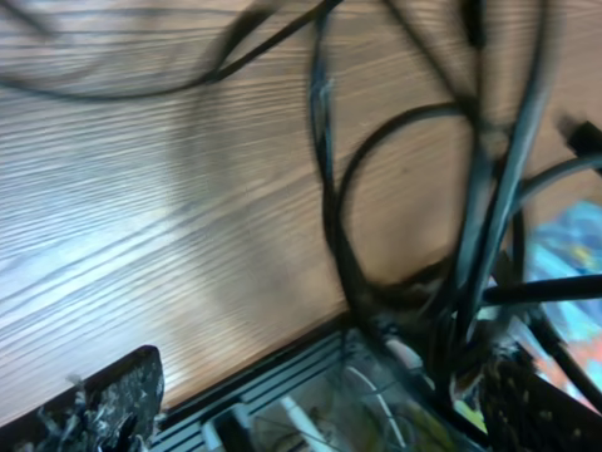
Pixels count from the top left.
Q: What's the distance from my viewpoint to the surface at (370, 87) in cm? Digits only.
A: 34.3
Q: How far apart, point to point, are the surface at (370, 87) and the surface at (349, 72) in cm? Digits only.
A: 2.9
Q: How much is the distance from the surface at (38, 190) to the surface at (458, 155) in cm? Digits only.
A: 40.4
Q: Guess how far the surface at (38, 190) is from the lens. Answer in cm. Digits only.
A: 24.3
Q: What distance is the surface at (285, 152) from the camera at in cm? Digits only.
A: 32.7
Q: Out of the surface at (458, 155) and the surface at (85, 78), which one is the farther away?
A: surface at (458, 155)
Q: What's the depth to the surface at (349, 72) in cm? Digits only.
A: 32.3
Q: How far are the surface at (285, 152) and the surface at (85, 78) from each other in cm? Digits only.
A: 14.5
